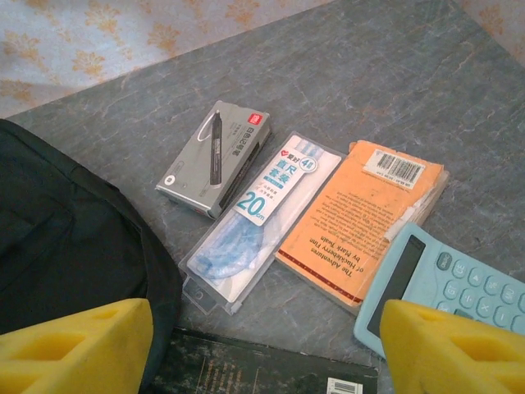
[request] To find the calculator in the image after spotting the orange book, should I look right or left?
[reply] Right
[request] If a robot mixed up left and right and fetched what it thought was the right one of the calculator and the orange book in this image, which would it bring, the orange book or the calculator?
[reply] The orange book
